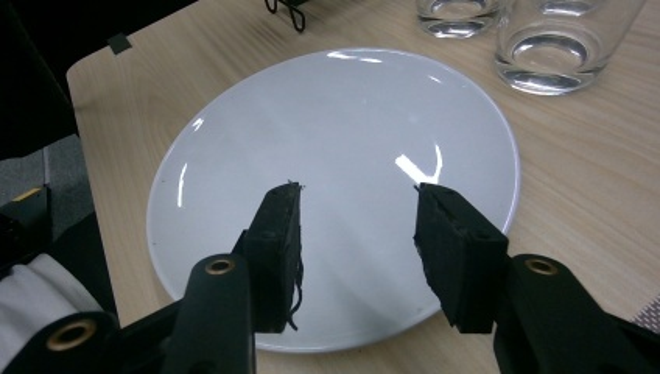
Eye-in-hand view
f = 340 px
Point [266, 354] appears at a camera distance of 15.3 cm.
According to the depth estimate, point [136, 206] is 23.0 cm from the camera.
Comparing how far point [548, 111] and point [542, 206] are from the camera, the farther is point [548, 111].
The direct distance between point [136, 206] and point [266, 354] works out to 14.3 cm.
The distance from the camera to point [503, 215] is 14.7 cm.
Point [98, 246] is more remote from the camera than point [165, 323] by 22.9 cm.
